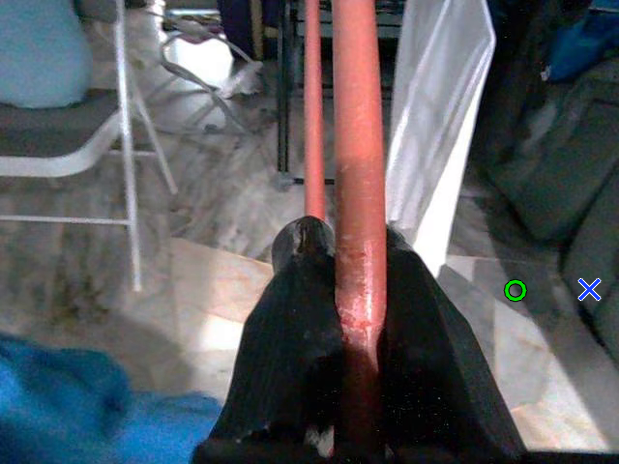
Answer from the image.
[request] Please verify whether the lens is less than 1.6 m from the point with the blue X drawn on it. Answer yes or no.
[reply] yes
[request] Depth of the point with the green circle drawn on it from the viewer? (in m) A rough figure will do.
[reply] 1.05 m
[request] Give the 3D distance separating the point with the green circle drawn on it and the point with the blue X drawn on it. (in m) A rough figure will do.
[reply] 0.16 m
